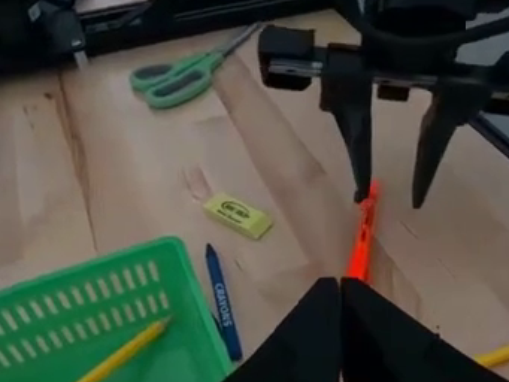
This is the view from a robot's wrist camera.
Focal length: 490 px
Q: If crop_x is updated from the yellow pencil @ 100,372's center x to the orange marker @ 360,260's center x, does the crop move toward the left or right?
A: Right.
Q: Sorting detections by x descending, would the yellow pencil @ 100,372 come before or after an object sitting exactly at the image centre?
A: After.
